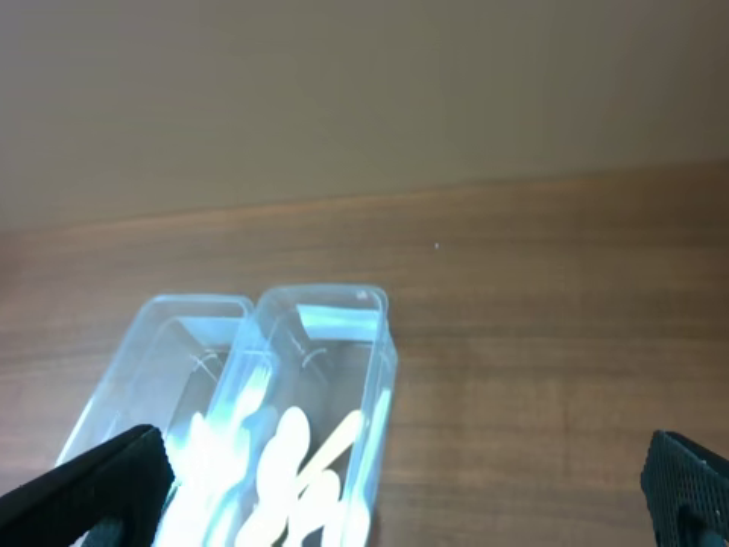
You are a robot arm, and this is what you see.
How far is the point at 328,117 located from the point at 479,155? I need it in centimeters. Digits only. 19.1
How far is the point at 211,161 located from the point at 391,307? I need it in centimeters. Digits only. 32.2
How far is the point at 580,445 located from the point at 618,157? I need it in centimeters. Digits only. 36.1
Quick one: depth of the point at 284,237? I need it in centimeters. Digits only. 67.7
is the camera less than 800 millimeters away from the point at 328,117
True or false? True
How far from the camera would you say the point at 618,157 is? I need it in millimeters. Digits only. 584
